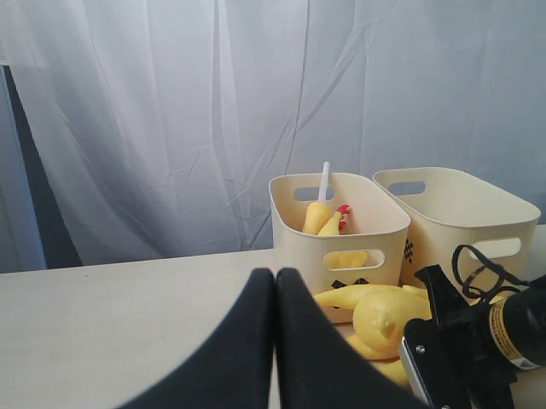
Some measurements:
Is it the case that pixel column 108, row 330 is closer to the camera than pixel column 189, row 74?

yes

Is it the case that pixel column 120, row 218 is closer to the camera than pixel column 472, row 221?

no

Is it the case that pixel column 528, row 43 is closer to the camera than pixel column 378, row 240?

no

Give the depth of pixel column 112, row 61 relative to the camera. [centimeters] A rough figure will do.

79 cm

Estimate the distance that separates pixel column 189, row 74 and pixel column 378, row 240. [centimeters] A rough figure will do.

48 cm

Estimate, in the real 3D scene, the distance from pixel column 112, row 61 to pixel column 108, row 330. [centimeters] A rough figure will do.

49 cm

